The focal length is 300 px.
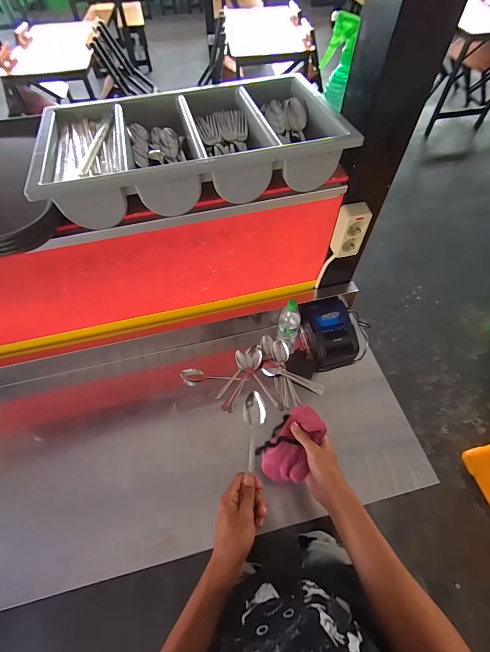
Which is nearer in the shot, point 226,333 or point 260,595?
point 260,595

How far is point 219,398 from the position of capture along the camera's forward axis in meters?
0.77

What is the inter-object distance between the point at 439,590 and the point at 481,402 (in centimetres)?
89.5

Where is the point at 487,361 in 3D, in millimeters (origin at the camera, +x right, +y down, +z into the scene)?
(1445, 209, 1783)

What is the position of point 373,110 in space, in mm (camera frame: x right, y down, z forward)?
(206, -347, 480)

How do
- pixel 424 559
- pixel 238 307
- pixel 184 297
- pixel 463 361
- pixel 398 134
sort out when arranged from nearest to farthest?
pixel 398 134
pixel 184 297
pixel 238 307
pixel 424 559
pixel 463 361

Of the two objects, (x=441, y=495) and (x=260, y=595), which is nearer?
(x=260, y=595)

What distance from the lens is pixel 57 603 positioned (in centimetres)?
102.1

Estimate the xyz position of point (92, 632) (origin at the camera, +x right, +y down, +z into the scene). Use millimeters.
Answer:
(-514, 1036, 1010)

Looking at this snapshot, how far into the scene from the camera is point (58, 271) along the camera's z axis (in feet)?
1.97

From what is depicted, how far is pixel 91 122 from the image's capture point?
0.57 m

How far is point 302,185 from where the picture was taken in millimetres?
529

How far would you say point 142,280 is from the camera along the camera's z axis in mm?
687

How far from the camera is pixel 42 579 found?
0.61 m

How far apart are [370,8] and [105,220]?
49.6 centimetres

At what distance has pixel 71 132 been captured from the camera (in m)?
0.54

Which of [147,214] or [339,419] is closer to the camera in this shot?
[147,214]

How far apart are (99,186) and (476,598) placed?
6.126 ft

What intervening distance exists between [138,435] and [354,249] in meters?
0.69

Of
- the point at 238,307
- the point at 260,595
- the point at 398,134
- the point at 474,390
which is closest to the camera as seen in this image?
the point at 260,595

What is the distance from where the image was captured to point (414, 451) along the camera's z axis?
0.69 meters

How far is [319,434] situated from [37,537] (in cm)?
63.1

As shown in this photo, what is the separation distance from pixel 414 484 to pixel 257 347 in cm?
47.9
